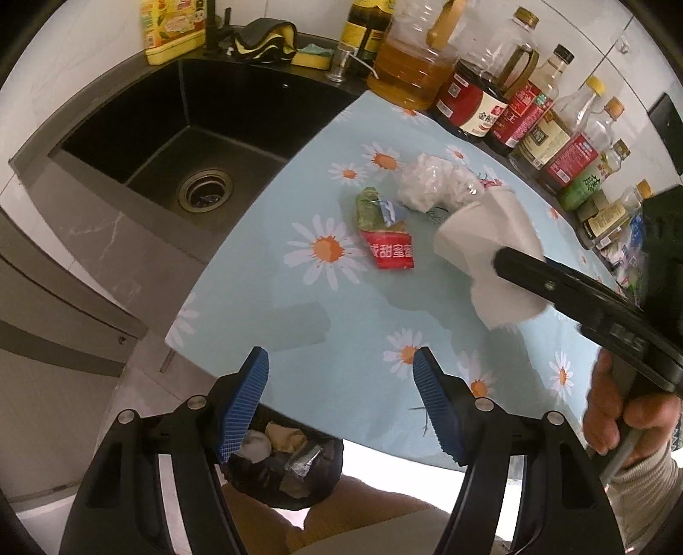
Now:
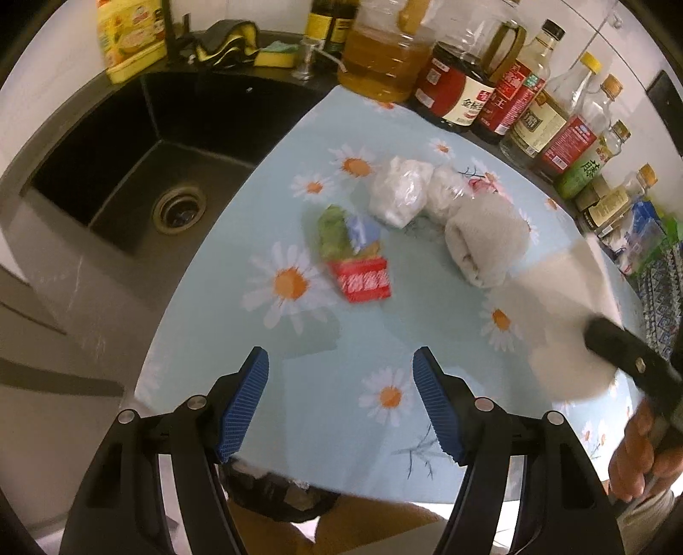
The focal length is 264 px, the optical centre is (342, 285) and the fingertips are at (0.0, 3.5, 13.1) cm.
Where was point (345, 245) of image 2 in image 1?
[378, 219]
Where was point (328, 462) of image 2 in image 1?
[353, 415]
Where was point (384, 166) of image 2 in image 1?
[413, 160]
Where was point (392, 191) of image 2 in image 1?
[418, 180]
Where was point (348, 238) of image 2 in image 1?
[382, 214]
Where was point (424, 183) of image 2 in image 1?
[445, 176]
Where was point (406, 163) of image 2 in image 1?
[431, 159]
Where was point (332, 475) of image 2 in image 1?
[356, 428]
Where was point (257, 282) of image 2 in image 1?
[298, 245]
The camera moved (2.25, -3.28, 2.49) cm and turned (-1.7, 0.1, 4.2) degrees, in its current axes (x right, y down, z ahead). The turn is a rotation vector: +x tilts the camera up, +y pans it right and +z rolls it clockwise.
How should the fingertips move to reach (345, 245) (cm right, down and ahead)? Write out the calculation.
In image 1: (378, 219)
Lens distortion: small
Corrected for the turn = (378, 219) rotated by (1.7, -0.1, -4.2) degrees = (373, 208)
Shift in y = 208 - 245 = -37 px
Pixels from centre = 208 - 285 = -77 px
Depth = (focal length · move down - pixels from centre · move ahead) / shift = (264 · (-3.28) - (-77) · 2.49) / (-37) = (-865.92 - (-191.73)) / (-37) = -674.19 / (-37) = 18.2 cm
Right of the camera = (x - centre x) · depth / focal length = (345 - 342) · 18.2 / 264 = 0.2 cm
Down from the camera = (y - centre y) · depth / focal length = (245 - 285) · 18.2 / 264 = -2.8 cm
Offset = (right, down, depth) - fingertips = (0.2, -2.8, 18.2) - (0.0, 3.5, 13.1) = (0.2, -6.3, 5.1) cm
Is that point where the fingertips would close? no
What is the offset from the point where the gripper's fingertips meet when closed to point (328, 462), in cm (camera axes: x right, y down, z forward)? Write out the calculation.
In image 1: (353, 415)
Lens distortion: too large to triangulate
Depth by eye ≈ 14.3 cm
Right of the camera ≈ -1.0 cm
Down from the camera ≈ 11.5 cm
Offset = (right, down, depth) - fingertips = (-1.0, 11.5, 14.3) - (0.0, 3.5, 13.1) = (-1.0, 8.0, 1.2) cm
Is that point where the fingertips would close? no
